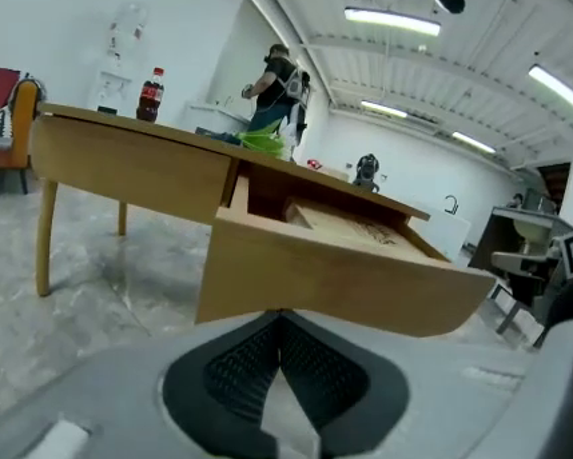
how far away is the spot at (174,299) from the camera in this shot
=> about 0.53 meters
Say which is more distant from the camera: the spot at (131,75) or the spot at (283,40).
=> the spot at (283,40)
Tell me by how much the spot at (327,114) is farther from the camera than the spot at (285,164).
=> about 5.33 meters
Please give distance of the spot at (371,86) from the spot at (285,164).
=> about 5.44 meters
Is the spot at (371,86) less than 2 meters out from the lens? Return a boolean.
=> false
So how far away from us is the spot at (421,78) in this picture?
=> about 2.87 meters
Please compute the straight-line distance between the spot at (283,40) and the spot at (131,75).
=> about 2.95 meters
